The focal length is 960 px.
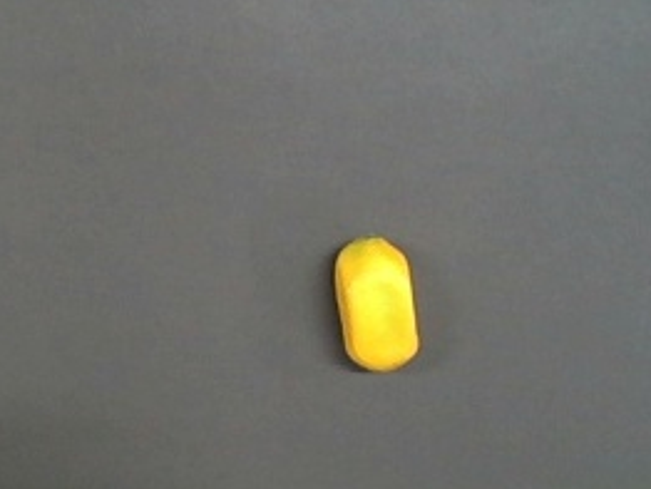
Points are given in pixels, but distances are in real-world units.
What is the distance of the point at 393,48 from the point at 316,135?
71 millimetres

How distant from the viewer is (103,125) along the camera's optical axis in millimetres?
586

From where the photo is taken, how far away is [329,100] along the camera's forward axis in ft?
1.979

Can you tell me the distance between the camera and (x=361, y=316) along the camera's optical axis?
1.891 feet

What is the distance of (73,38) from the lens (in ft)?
1.895

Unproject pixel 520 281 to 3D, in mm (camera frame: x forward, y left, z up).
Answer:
(632, -122, -24)

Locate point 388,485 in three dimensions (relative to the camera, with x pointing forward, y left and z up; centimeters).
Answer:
(63.7, -4.0, -15.8)

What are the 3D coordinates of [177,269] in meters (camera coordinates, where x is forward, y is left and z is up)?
(0.602, 0.094, -0.016)

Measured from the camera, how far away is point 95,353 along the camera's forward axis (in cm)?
60.1

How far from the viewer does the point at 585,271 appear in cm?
63.7

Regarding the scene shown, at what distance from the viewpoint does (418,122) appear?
0.612m

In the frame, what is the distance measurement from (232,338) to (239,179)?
0.334ft

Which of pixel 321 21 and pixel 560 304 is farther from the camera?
pixel 560 304

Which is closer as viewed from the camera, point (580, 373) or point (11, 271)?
point (11, 271)

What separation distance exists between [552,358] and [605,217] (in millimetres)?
96

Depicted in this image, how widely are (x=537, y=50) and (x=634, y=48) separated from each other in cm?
6.0

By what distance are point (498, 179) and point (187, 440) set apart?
258 mm

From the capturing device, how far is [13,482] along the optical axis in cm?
60.4

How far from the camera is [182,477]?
618 millimetres

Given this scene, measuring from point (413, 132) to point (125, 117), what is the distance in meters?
0.180
